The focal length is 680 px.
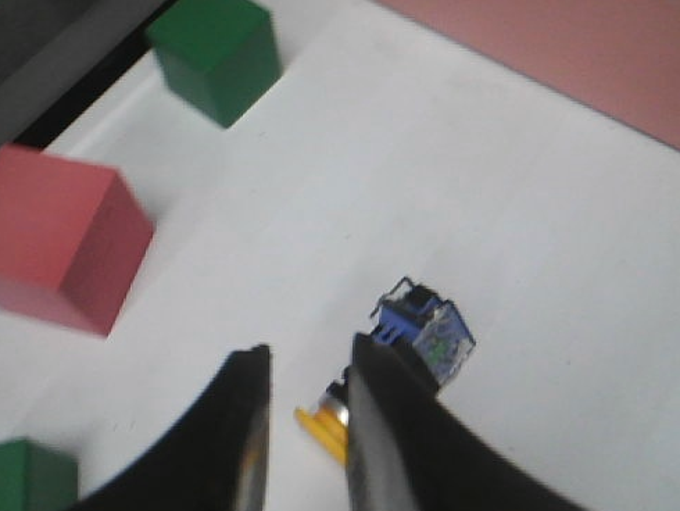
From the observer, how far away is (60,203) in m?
0.294

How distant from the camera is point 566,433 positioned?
11.61 inches

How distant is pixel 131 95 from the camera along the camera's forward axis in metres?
0.393

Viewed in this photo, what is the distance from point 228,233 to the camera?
35.0 cm

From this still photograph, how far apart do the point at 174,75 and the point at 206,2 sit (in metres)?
0.042

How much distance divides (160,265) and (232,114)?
0.094 metres

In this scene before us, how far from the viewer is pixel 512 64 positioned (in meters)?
0.370

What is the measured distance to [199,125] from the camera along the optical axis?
0.380 metres

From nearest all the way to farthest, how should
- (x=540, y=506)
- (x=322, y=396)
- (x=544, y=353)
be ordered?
(x=540, y=506) → (x=322, y=396) → (x=544, y=353)

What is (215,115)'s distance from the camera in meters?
0.367

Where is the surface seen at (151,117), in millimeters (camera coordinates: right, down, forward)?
(-108, -80, 385)

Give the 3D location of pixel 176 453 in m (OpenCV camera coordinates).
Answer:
(-0.019, 0.023, 0.080)

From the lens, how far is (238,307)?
33.2 centimetres

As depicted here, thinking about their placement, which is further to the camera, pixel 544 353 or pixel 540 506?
pixel 544 353

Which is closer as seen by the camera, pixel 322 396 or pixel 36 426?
pixel 322 396

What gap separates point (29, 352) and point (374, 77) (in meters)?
0.233

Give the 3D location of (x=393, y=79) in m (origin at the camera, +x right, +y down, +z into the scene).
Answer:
(0.030, -0.099, 0.383)

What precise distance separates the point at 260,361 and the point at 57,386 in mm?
244

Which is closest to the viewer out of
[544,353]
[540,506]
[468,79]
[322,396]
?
[540,506]

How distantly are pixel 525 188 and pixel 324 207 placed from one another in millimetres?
101

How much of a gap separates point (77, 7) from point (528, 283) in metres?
0.265

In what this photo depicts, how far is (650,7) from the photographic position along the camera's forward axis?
0.943 feet

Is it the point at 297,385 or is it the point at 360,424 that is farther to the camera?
the point at 297,385
